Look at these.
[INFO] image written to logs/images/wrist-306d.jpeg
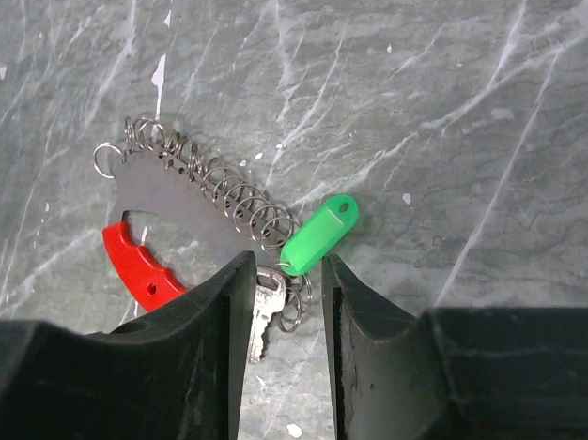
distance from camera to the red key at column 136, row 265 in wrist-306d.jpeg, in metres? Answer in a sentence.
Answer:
It's 0.232 m away.
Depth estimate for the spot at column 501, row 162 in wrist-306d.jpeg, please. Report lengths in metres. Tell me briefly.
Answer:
Looks like 0.157 m.
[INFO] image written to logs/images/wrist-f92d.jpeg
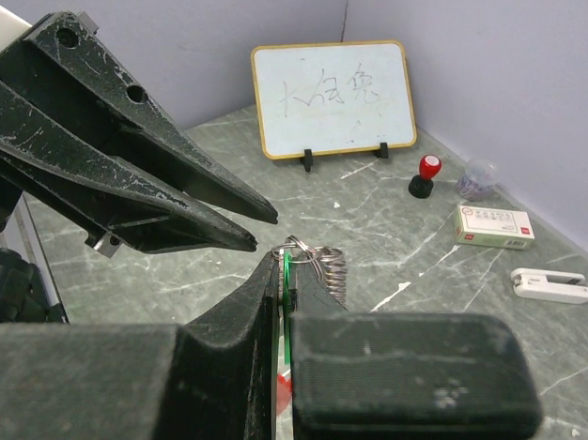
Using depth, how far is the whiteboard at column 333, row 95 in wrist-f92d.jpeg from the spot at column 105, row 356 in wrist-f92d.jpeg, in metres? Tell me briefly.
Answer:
Somewhere around 0.706 m.
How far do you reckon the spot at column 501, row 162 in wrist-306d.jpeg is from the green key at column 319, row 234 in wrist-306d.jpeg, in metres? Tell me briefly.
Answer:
Straight line: 0.086 m.
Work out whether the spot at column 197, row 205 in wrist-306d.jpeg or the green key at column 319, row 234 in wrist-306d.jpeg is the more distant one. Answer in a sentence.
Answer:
I'd go with the spot at column 197, row 205 in wrist-306d.jpeg.
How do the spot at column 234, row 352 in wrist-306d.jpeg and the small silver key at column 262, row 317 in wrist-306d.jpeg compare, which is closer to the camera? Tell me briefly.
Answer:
Looks like the spot at column 234, row 352 in wrist-306d.jpeg.
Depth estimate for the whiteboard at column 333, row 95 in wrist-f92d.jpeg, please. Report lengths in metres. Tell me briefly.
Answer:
Somewhere near 0.690 m.
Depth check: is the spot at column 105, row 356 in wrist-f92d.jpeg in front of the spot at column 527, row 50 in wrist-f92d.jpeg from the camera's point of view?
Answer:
Yep
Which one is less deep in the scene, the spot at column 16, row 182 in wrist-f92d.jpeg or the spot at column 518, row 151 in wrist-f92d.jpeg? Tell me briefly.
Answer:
the spot at column 16, row 182 in wrist-f92d.jpeg
